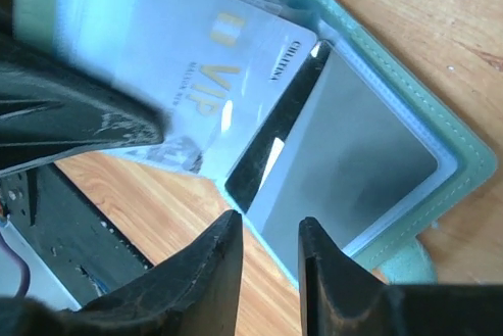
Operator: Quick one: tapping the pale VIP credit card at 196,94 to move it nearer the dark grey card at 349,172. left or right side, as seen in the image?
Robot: Left.
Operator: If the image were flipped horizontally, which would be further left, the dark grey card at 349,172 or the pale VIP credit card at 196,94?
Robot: The dark grey card.
